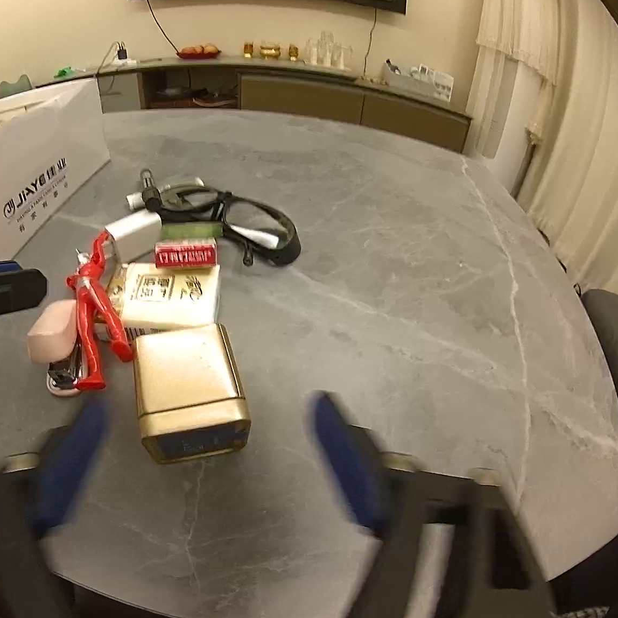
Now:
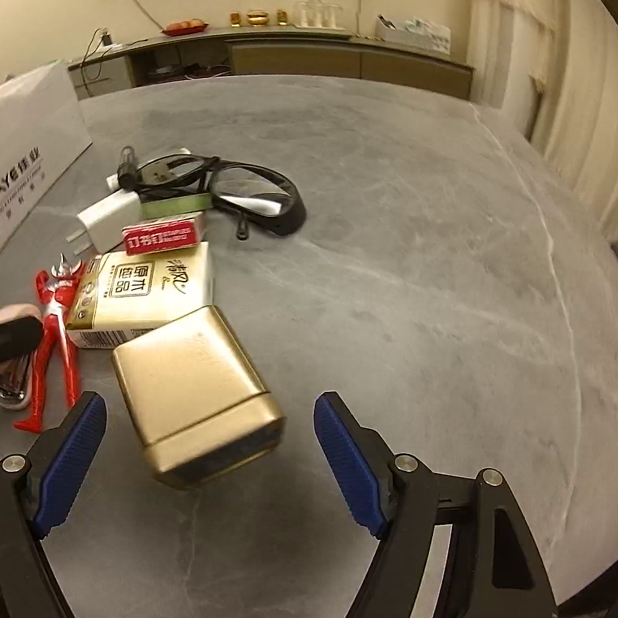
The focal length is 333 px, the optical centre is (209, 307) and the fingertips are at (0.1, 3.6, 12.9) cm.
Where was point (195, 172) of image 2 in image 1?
[210, 203]
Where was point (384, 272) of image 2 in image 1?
[361, 303]
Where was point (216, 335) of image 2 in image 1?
[216, 346]
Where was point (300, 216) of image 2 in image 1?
[296, 250]
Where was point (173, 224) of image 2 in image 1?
[198, 247]
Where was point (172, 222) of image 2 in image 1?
[197, 245]
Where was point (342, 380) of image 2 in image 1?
[321, 384]
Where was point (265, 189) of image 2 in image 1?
[267, 224]
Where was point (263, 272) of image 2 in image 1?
[261, 293]
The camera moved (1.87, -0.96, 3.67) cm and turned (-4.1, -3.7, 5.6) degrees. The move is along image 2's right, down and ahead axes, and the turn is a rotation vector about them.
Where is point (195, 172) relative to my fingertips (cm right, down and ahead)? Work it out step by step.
Same point in image 1: (210, 203)
Lens distortion: small
Without the rotation = (210, 203) rotated by (4.1, 3.7, -5.6) degrees = (220, 175)
Disparity in x = 220 − 195 = 25 px
Pixels from centre = 220 − 209 = 11 px
Depth = (focal length × move right − pixels from centre × move ahead) ÷ disparity = (333 × 1.87 − 11 × 3.67) ÷ 25 = (622.71 − 40.37) ÷ 25 = 582.34 ÷ 25 = 23.3 cm
Right of the camera ≈ -1.0 cm
Down from the camera ≈ -10.0 cm
Offset = (right, down, depth) − fingertips = (-1.0, -10.0, 23.3) − (0.1, 3.6, 12.9) = (-1.1, -13.6, 10.4) cm
If I closed now, would that point be between the fingertips? no
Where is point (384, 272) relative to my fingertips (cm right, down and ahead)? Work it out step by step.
Same point in image 1: (361, 303)
Lens distortion: too large to triangulate
Depth ≈ 18.0 cm
Right of the camera ≈ 10.6 cm
Down from the camera ≈ -2.1 cm
Offset = (right, down, depth) − fingertips = (10.6, -2.1, 18.0) − (0.1, 3.6, 12.9) = (10.5, -5.7, 5.1) cm
If I closed now, would that point be between the fingertips? no
